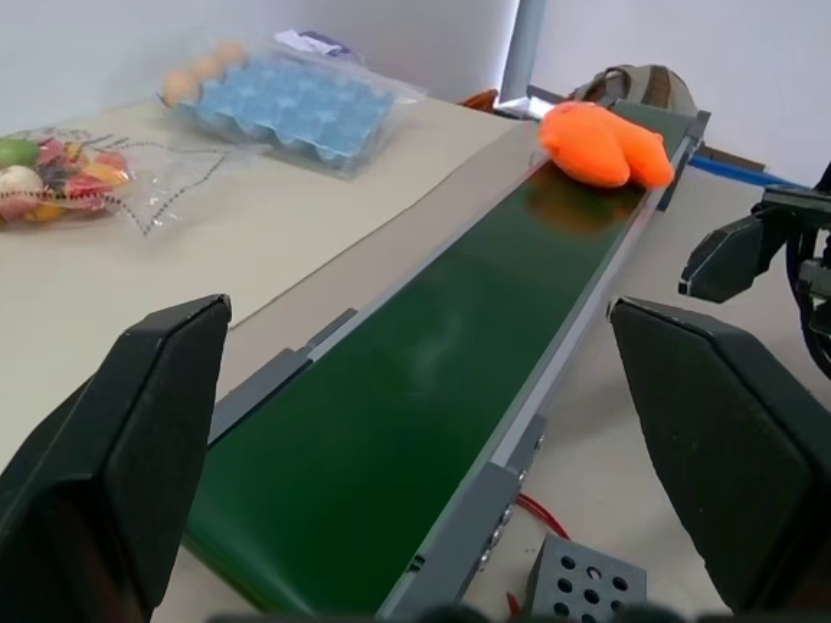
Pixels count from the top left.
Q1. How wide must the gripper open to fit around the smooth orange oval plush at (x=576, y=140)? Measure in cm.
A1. 4.5 centimetres

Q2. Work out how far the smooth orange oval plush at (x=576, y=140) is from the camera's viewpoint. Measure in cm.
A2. 42.2 centimetres

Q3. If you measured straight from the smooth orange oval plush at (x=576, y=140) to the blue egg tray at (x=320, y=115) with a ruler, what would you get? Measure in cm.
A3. 28.1 centimetres

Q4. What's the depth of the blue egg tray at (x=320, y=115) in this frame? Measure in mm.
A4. 601 millimetres

